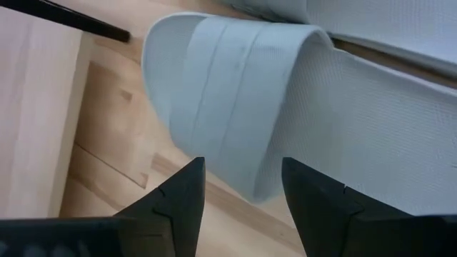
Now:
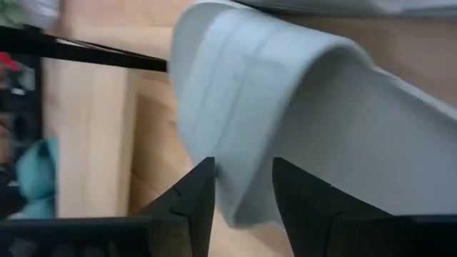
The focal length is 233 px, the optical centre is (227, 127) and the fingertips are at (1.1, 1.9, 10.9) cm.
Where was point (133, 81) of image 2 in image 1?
[88, 44]
